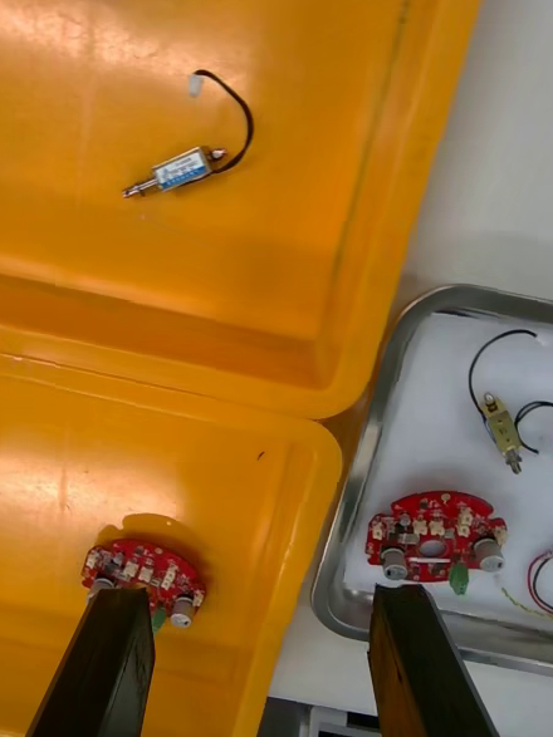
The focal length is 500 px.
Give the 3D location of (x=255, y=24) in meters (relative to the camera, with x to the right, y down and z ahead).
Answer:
(-0.010, -0.173, 0.245)

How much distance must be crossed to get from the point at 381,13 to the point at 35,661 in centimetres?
50.5

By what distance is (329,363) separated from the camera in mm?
255

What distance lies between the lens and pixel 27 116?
0.262 meters

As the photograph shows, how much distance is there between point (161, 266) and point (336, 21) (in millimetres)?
156

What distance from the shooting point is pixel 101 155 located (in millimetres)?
268

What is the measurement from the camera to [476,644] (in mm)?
355

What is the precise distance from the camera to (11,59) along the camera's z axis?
25.2 cm

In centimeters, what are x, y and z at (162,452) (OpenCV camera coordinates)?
(-7.7, 5.7, 33.1)

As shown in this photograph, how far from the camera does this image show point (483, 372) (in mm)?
305

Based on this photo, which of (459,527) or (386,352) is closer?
(386,352)

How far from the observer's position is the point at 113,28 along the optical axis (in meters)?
0.247

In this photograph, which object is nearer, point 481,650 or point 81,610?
point 481,650

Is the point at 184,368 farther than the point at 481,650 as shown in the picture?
No

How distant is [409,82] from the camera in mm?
212

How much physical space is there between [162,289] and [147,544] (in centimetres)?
17.8

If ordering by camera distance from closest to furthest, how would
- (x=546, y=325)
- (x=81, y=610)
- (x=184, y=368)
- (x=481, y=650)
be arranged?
(x=184, y=368) < (x=546, y=325) < (x=481, y=650) < (x=81, y=610)

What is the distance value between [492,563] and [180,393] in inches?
9.27

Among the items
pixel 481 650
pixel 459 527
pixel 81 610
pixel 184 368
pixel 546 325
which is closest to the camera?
pixel 184 368

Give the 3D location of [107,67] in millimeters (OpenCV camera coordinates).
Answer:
(-88, -157, 253)

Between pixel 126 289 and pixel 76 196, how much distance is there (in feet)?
0.191

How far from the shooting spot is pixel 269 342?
0.295 m

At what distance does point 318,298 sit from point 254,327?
42 millimetres
